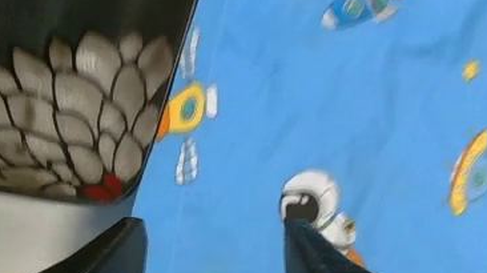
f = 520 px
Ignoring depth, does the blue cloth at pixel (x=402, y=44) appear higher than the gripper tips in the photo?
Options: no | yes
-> yes
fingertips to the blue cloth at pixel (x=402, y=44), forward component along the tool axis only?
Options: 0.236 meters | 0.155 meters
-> 0.155 meters
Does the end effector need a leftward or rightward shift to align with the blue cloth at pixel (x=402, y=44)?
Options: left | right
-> right
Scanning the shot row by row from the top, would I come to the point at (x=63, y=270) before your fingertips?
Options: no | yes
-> no
